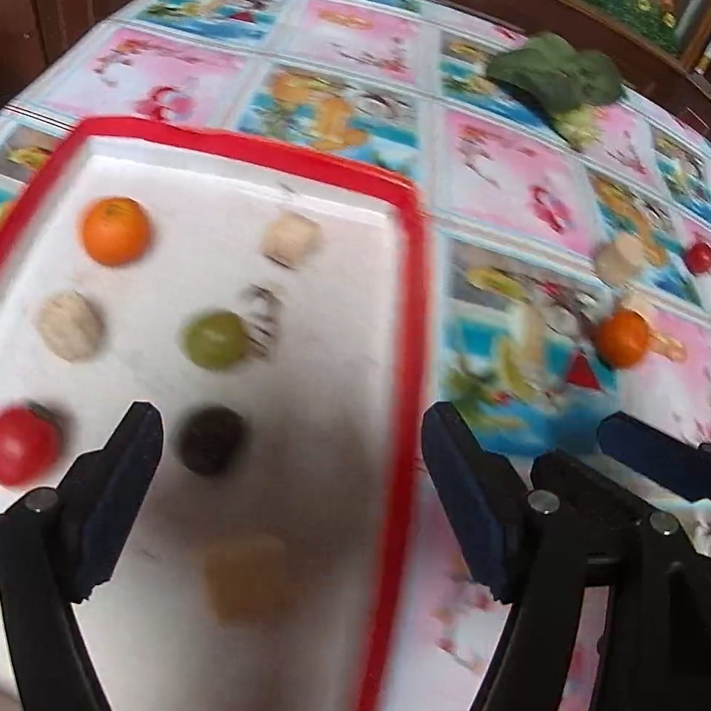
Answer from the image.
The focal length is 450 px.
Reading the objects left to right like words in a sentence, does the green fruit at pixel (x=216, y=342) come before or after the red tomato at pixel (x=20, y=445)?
after

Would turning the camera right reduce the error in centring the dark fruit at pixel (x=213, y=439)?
no

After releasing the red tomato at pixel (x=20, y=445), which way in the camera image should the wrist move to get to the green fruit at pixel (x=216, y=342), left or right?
right

